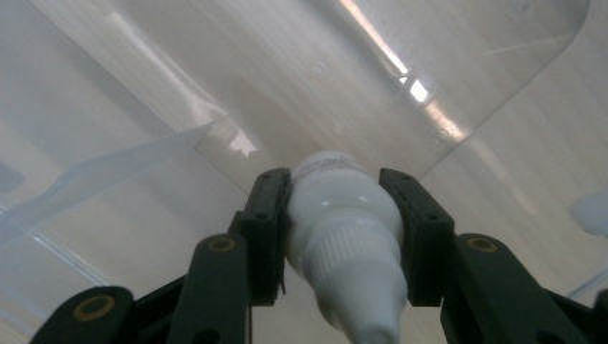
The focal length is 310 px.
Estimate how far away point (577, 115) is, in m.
0.144
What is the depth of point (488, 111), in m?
0.143
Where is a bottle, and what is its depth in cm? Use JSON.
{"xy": [344, 235], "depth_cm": 6.8}
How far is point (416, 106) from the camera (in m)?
0.143
